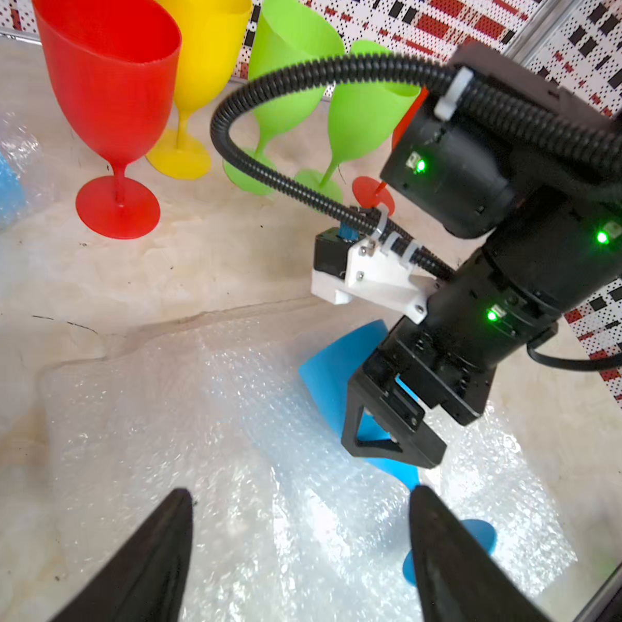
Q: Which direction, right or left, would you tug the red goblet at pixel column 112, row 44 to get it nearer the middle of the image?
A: right
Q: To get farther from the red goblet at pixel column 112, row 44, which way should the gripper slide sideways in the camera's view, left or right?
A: right
